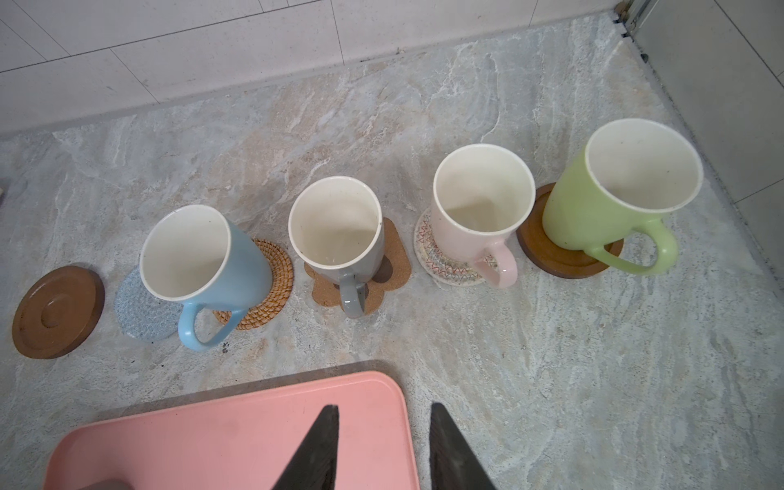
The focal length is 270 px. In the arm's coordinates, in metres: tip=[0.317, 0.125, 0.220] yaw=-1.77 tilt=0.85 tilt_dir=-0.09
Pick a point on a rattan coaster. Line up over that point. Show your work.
Rattan coaster: pixel (268, 308)
Spot straight below the gripper: (407, 391)
Gap right in the picture ≈ -0.162 m
Gap up in the picture ≈ 0.081 m
Picture right, in the arm's axes = (cos(yaw), sin(yaw)) = (cos(-1.77), sin(-1.77)) = (-0.198, -0.980)
Picture up, in the arm's axes = (-sin(yaw), cos(yaw)) = (0.980, -0.198)
Move = gap right * picture right + gap up * picture up = -0.162 * (-0.198, -0.980) + 0.081 * (0.980, -0.198) = (0.111, 0.143) m
Target = tip + move = (0.317, 0.125) + (0.111, 0.143) = (0.428, 0.268) m
Distance to move = sqrt(0.111^2 + 0.143^2) = 0.181 m
Lined up before the move (within 0.02 m)? 0.181 >= 0.02, so no
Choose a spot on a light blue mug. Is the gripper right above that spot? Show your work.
Light blue mug: pixel (183, 242)
Spot straight below the gripper: (407, 391)
Gap right in the picture ≈ -0.208 m
Gap up in the picture ≈ 0.124 m
Picture right, in the arm's axes = (cos(yaw), sin(yaw)) = (cos(-1.77), sin(-1.77)) = (-0.198, -0.980)
Picture up, in the arm's axes = (-sin(yaw), cos(yaw)) = (0.980, -0.198)
Move = gap right * picture right + gap up * picture up = -0.208 * (-0.198, -0.980) + 0.124 * (0.980, -0.198) = (0.163, 0.179) m
Target = tip + move = (0.317, 0.125) + (0.163, 0.179) = (0.480, 0.304) m
Distance to move = sqrt(0.163^2 + 0.179^2) = 0.242 m
Lined up (within 0.02 m)? 0.242 >= 0.02, so no
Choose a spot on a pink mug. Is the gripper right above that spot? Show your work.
Pink mug: pixel (483, 181)
Spot straight below the gripper: (407, 391)
Gap right in the picture ≈ 0.082 m
Gap up in the picture ≈ 0.176 m
Picture right, in the arm's axes = (cos(yaw), sin(yaw)) = (cos(-1.77), sin(-1.77)) = (-0.198, -0.980)
Picture up, in the arm's axes = (-sin(yaw), cos(yaw)) = (0.980, -0.198)
Move = gap right * picture right + gap up * picture up = 0.082 * (-0.198, -0.980) + 0.176 * (0.980, -0.198) = (0.156, -0.115) m
Target = tip + move = (0.317, 0.125) + (0.156, -0.115) = (0.473, 0.010) m
Distance to move = sqrt(0.156^2 + (-0.115)^2) = 0.194 m
Lined up (within 0.02 m)? 0.194 >= 0.02, so no
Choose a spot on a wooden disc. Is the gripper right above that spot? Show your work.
Wooden disc: pixel (567, 264)
Spot straight below the gripper: (407, 391)
Gap right in the picture ≈ 0.180 m
Gap up in the picture ≈ 0.120 m
Picture right, in the arm's axes = (cos(yaw), sin(yaw)) = (cos(-1.77), sin(-1.77)) = (-0.198, -0.980)
Picture up, in the arm's axes = (-sin(yaw), cos(yaw)) = (0.980, -0.198)
Move = gap right * picture right + gap up * picture up = 0.180 * (-0.198, -0.980) + 0.120 * (0.980, -0.198) = (0.082, -0.200) m
Target = tip + move = (0.317, 0.125) + (0.082, -0.200) = (0.399, -0.075) m
Distance to move = sqrt(0.082^2 + (-0.200)^2) = 0.216 m
Lined up (within 0.02 m)? 0.216 >= 0.02, so no
